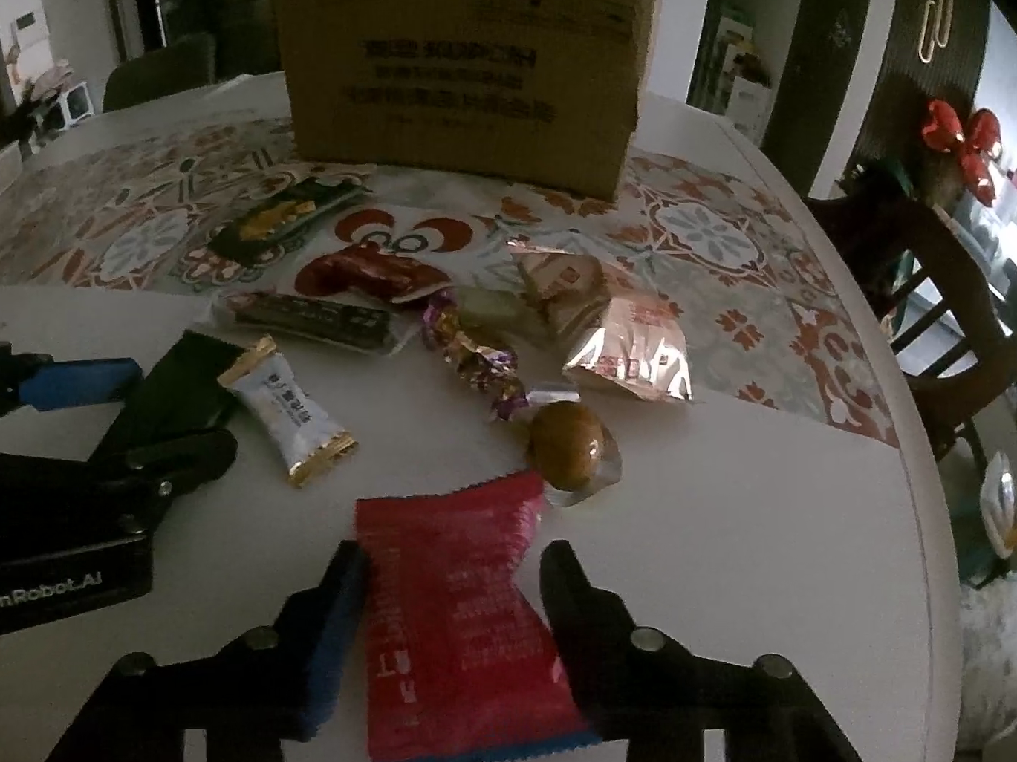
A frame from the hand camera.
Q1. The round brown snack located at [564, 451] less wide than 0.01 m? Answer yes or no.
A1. No

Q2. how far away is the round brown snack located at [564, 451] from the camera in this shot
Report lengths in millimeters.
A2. 136 mm

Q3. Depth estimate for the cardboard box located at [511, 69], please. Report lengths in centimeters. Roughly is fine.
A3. 20 cm

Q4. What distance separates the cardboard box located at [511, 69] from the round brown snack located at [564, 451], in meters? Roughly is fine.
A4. 0.22 m

